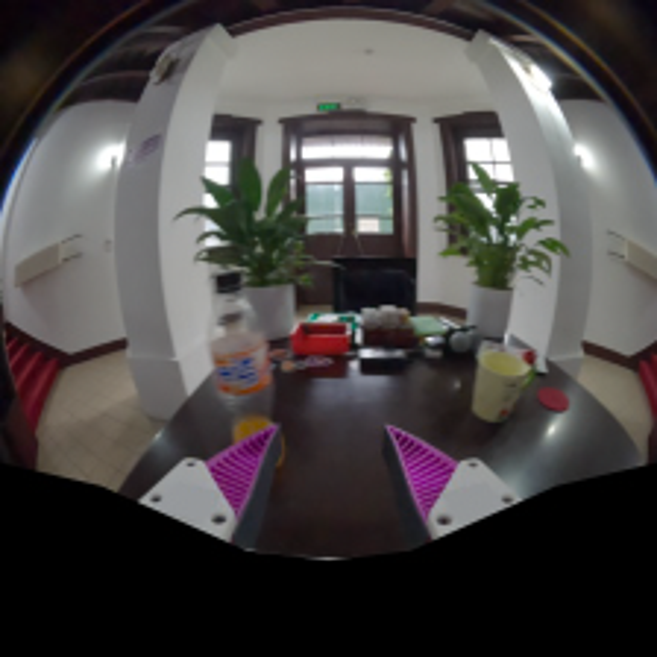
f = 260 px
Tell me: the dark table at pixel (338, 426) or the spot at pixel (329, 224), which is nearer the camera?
the dark table at pixel (338, 426)
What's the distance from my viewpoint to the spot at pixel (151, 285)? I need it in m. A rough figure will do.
1.15 m
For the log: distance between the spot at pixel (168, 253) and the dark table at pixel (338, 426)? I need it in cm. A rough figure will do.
131 cm
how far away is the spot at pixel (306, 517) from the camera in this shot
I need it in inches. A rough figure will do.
9 in
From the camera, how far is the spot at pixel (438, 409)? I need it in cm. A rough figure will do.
40 cm
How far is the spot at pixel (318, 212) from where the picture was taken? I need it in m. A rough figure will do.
3.77 m
